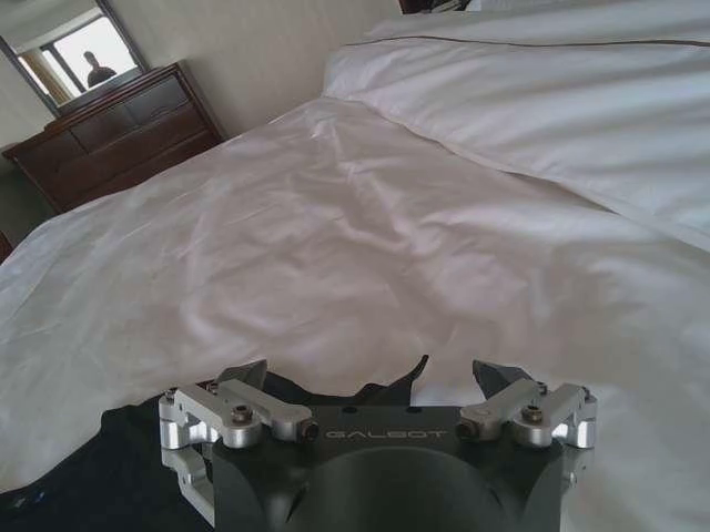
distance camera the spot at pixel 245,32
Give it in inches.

~115.3 in

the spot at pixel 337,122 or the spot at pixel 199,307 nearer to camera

the spot at pixel 199,307

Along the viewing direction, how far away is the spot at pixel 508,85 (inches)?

~21.2 in

